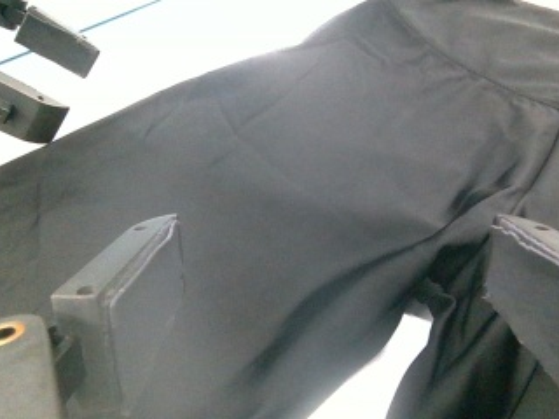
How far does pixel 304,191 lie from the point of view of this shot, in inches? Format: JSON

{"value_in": 7.5}

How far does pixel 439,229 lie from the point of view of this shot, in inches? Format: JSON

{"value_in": 6.7}

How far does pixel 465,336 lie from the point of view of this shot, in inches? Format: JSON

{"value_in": 5.4}

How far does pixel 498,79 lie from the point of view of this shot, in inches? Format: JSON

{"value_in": 9.2}

